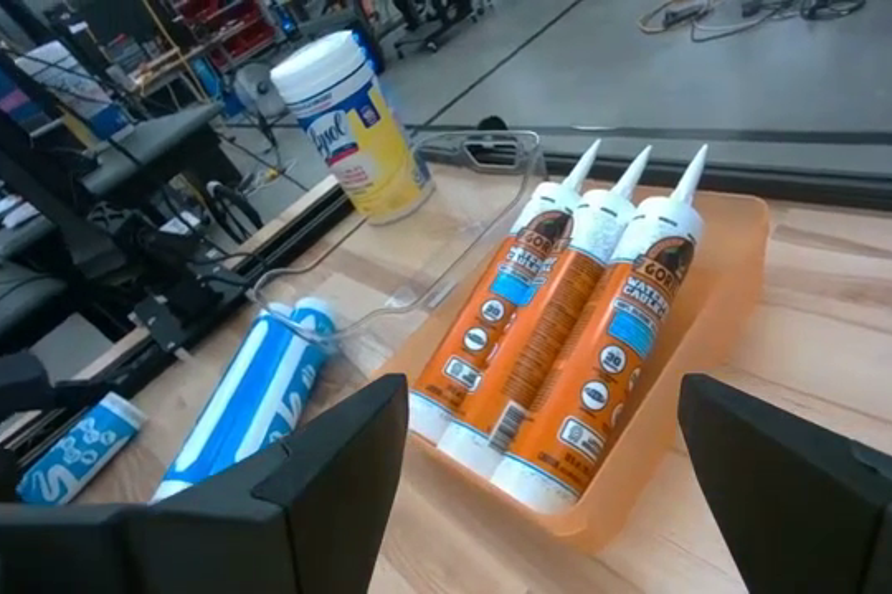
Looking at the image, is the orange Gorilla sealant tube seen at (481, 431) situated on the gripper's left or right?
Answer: Left.
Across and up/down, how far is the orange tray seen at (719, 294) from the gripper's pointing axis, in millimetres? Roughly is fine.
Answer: Right by 122 mm, down by 53 mm.
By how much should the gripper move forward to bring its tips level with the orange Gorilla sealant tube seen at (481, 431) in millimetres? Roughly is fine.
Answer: 176 mm.
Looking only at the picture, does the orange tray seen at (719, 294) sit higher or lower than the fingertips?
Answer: Higher.
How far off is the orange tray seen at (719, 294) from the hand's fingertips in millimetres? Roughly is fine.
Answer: 234 mm.
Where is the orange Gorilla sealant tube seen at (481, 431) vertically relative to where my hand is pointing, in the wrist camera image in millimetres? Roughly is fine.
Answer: Down by 136 mm.
